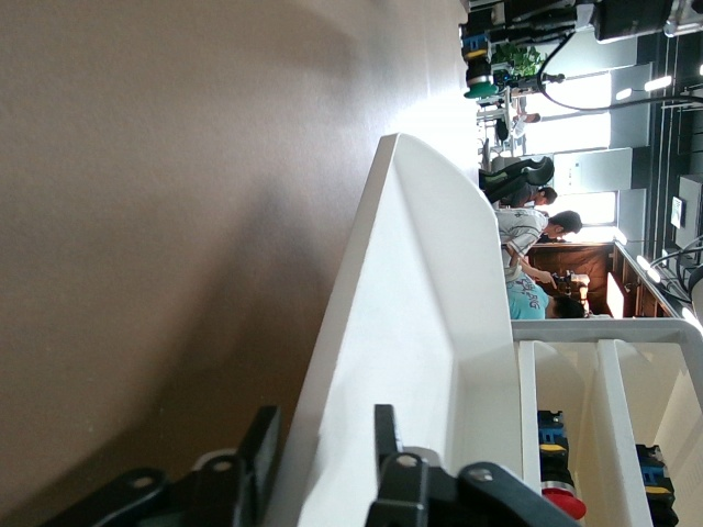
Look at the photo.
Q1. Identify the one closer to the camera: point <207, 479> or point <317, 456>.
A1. point <207, 479>

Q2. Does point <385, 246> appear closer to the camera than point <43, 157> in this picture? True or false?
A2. false

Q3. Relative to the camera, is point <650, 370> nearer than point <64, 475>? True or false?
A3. false

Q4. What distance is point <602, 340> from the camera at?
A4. 0.374 m

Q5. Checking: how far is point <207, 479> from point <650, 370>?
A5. 0.416 m

